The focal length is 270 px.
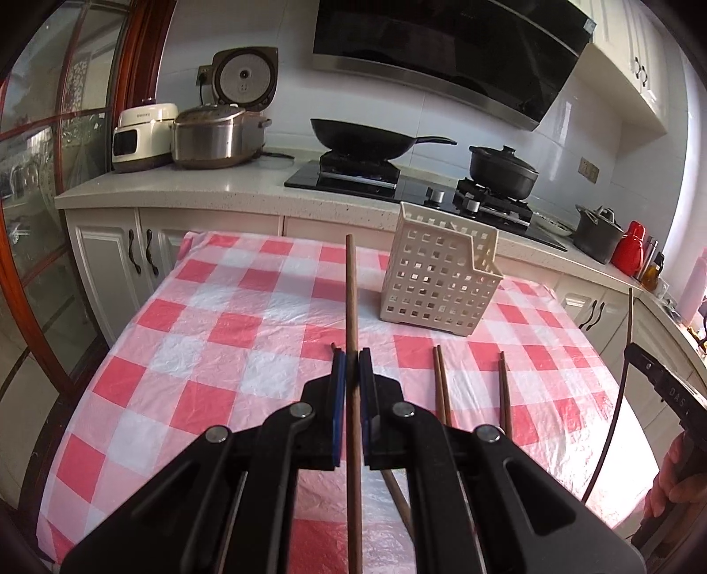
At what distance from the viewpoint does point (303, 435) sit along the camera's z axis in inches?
2.67

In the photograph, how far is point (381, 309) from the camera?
371 mm

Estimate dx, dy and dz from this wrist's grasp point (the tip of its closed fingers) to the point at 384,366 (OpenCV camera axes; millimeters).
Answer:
(37, 53, 173)

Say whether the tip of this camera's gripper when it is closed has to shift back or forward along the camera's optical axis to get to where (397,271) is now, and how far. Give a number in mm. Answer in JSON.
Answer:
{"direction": "forward", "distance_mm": 196}

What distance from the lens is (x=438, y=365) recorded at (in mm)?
309

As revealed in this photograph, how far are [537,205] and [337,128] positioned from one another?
1.054m

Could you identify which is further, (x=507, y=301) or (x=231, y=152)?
(x=231, y=152)

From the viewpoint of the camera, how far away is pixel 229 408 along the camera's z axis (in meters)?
0.221

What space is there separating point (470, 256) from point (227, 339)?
0.988ft

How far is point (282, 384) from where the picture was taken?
0.845 feet

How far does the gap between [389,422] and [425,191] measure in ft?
2.566

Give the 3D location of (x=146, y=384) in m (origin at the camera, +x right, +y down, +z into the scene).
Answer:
(-0.213, 0.097, 0.210)

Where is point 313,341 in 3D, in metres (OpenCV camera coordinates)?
(-0.046, 0.060, 0.317)

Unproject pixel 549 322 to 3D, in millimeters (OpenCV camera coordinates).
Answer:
(402, 65, 447)

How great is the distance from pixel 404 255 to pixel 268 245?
11.51 inches

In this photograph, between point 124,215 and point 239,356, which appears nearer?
point 239,356

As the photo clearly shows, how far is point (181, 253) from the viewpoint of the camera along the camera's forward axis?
473 millimetres

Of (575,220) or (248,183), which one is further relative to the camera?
(575,220)

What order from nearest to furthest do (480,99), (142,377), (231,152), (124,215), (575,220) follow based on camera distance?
1. (142,377)
2. (124,215)
3. (231,152)
4. (480,99)
5. (575,220)

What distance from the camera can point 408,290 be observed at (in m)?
0.341

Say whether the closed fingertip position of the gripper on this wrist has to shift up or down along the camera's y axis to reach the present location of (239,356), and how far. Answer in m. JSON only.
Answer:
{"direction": "down", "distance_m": 0.038}

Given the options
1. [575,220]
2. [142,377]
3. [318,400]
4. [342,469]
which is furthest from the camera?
[575,220]

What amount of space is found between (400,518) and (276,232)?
521mm

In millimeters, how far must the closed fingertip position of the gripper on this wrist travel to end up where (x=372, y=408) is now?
55

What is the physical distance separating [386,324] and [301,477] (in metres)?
0.231

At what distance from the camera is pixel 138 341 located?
250 millimetres

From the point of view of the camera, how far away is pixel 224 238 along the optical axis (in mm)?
494
